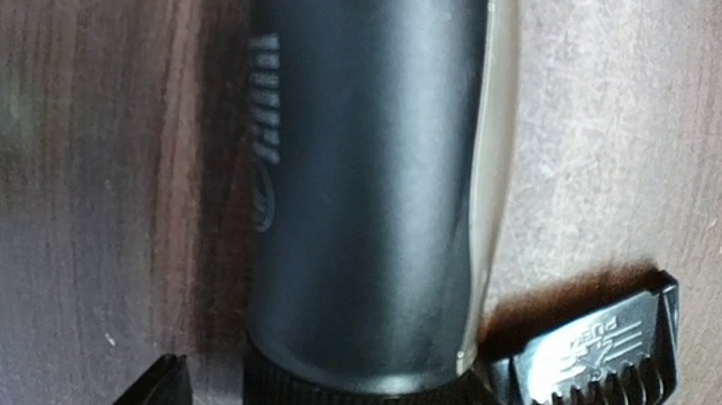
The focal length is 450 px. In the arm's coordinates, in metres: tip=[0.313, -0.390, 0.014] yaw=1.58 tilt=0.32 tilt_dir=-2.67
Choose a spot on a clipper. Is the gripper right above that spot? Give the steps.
Clipper: at (373, 109)
Going straight down, the gripper lands at: (310, 381)
Offset right in the picture ≈ 0.012 m
Offset up in the picture ≈ 0.062 m
Picture right, in the arm's axes = (cos(yaw), sin(yaw)) = (cos(1.58), sin(1.58)) = (-0.009, 1.000)
Picture up, in the arm's axes = (-sin(yaw), cos(yaw)) = (-1.000, -0.009)
Move = offset right × picture right + offset up × picture up = 0.012 × (-0.009, 1.000) + 0.062 × (-1.000, -0.009) = (-0.062, 0.011) m
Target = tip + move = (0.313, -0.390) + (-0.062, 0.011) = (0.251, -0.379) m
Length of the move = √((-0.062)² + 0.011²) = 0.063 m
Lined up (within 0.02 m)? 0.063 ≥ 0.02, so no
